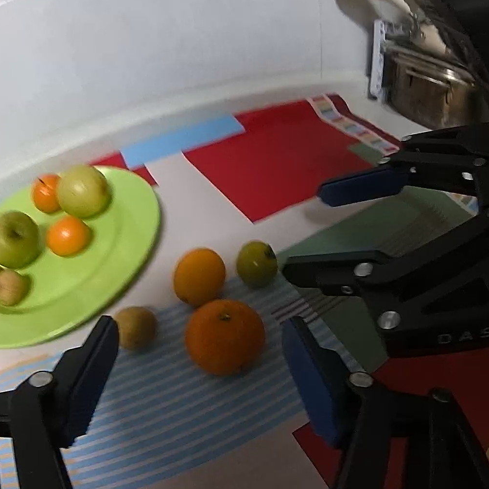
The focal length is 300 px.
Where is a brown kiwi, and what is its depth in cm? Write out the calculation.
Location: (135, 327)
Edges: (133, 306), (142, 351)
Size in the image = √((142 − 133)² + (351 − 306)²) = 46 px
Physical size ≈ 2.6 cm
Distance = focal length × physical size / size in the image = 300 × 2.6 / 46 = 17.0 cm
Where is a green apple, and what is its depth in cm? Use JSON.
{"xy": [12, 237], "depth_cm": 20.7}
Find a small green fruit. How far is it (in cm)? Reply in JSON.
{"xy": [256, 264], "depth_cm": 18.2}
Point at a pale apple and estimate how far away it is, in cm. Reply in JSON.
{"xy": [83, 190], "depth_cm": 24.1}
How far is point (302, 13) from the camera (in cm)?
33.3
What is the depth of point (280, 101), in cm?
39.6
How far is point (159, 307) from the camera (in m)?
0.19
